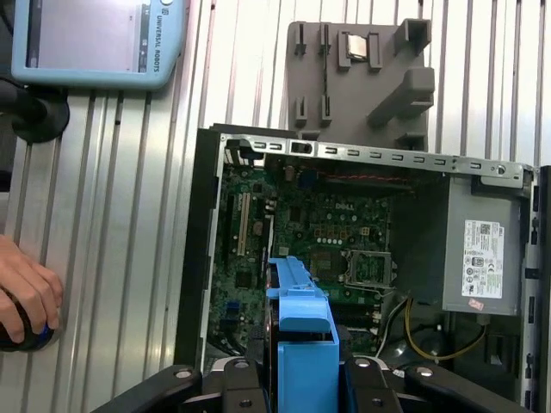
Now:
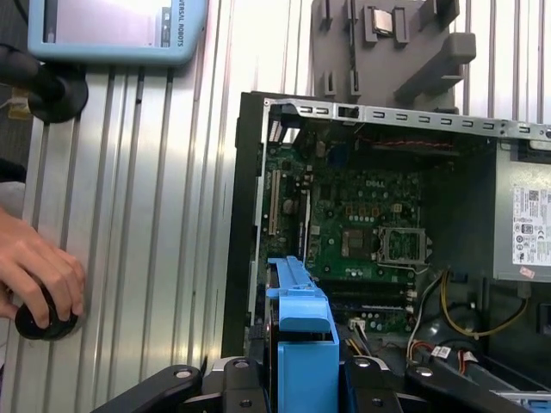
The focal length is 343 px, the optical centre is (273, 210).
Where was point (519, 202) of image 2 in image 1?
[470, 235]
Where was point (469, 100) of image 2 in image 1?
[443, 121]
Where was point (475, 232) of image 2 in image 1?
[430, 262]
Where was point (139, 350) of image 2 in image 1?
[113, 362]
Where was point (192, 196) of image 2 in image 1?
[167, 215]
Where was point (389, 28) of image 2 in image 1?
[363, 53]
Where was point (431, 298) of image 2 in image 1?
[397, 320]
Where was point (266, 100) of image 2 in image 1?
[222, 135]
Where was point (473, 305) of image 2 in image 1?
[439, 328]
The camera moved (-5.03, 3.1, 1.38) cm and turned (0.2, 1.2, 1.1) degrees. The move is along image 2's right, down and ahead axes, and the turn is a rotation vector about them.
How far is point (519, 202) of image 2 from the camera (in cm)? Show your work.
Match in image 1: (470, 235)
Lens distortion: small
Without the rotation = (470, 235) rotated by (-0.2, -1.2, -1.1) degrees = (461, 232)
Disparity in x = 461 − 519 = -58 px
Pixels from centre = 461 − 273 = 188 px
Depth = (focal length × move right − pixels from centre × move ahead) ÷ disparity = (343 × (-5.03) − 188 × 1.38) ÷ (-58) = (-1725.29 − 259.44) ÷ (-58) = -1984.73 ÷ (-58) = 34.2 cm
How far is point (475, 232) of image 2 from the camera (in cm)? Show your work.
Match in image 1: (430, 262)
Lens distortion: small
Without the rotation = (430, 262) rotated by (-0.2, -1.2, -1.1) degrees = (422, 260)
Disparity in x = 422 − 475 = -53 px
Pixels from centre = 422 − 273 = 149 px
Depth = (focal length × move right − pixels from centre × move ahead) ÷ disparity = (343 × (-5.03) − 149 × 1.38) ÷ (-53) = (-1725.29 − 205.62) ÷ (-53) = -1930.91 ÷ (-53) = 36.4 cm
